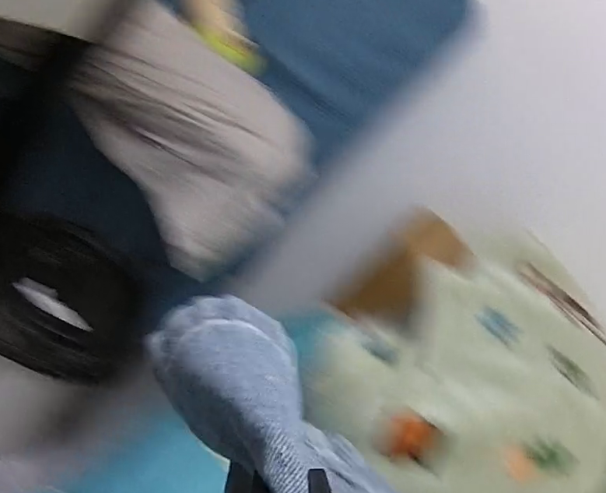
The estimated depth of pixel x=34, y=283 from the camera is 0.660 metres.
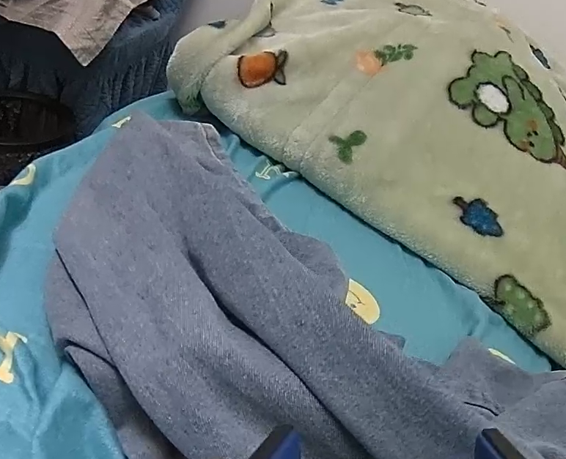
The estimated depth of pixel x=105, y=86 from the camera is 0.836 metres.
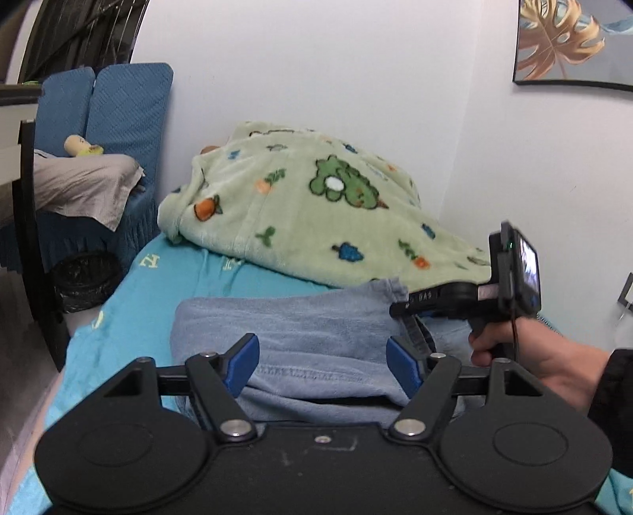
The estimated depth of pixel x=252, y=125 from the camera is 0.884 metres.
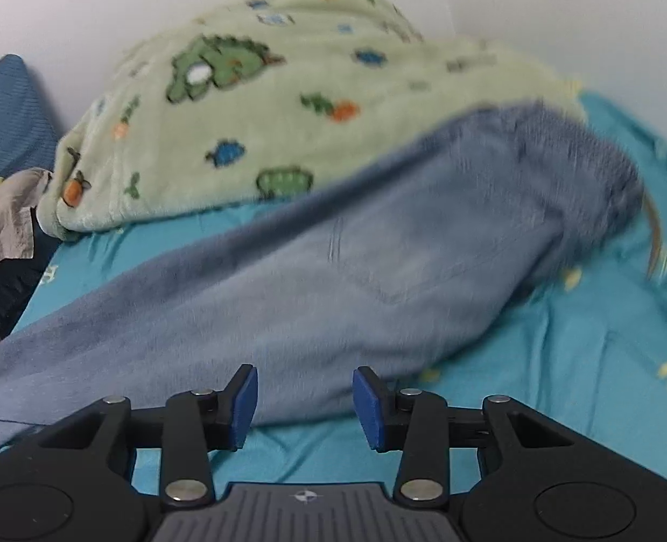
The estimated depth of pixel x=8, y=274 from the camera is 0.762 metres.
